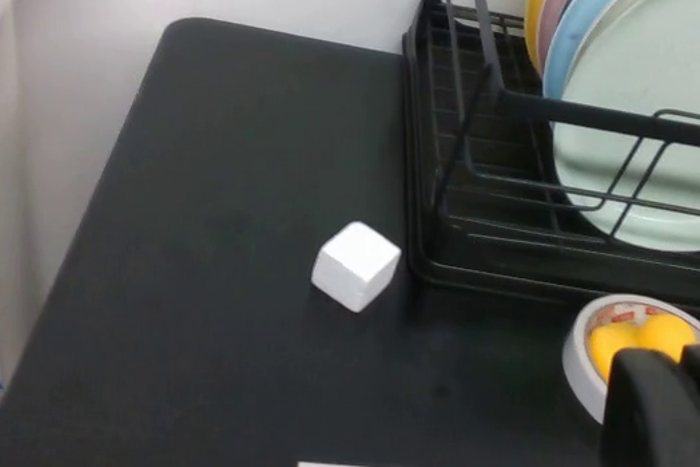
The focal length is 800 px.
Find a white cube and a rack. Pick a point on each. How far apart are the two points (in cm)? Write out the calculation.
White cube: at (357, 261), depth ≈ 45.1 cm
Rack: at (497, 228), depth ≈ 48.3 cm
Offset across the image ≈ 8.6 cm
Depth offset = 48.3 - 45.1 = 3.2 cm
Total distance = √(offset across the image² + depth offset²) = √(8.6² + 3.2²) = 9.2 cm
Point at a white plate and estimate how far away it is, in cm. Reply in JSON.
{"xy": [699, 47], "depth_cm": 50.2}
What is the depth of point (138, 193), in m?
0.51
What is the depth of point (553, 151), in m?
0.53
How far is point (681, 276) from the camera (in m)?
0.51
